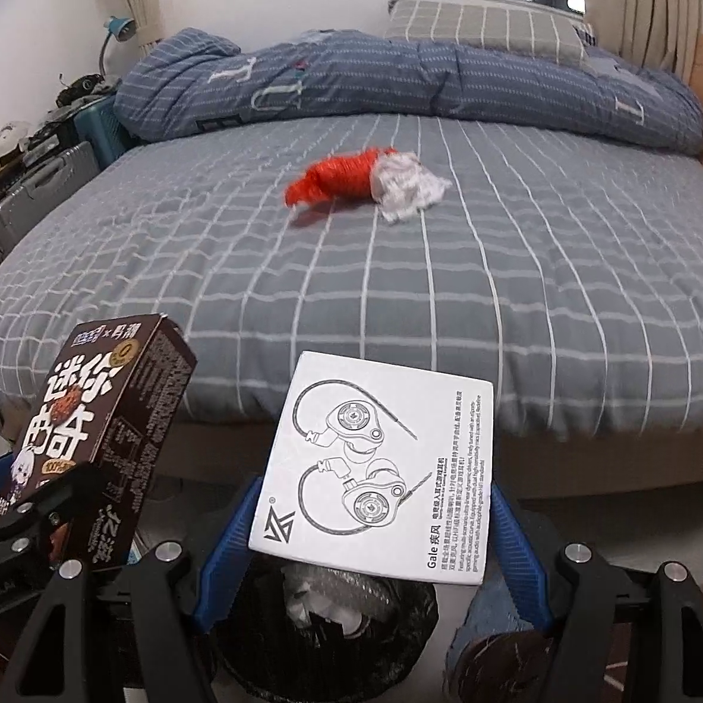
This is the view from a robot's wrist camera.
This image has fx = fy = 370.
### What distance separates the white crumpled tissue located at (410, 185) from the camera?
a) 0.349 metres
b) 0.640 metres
a) 0.349 metres

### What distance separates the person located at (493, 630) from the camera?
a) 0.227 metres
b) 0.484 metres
b) 0.484 metres

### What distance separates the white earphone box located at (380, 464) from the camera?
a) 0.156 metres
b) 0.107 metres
b) 0.107 metres

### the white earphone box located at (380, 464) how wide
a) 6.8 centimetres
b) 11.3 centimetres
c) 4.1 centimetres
a) 6.8 centimetres

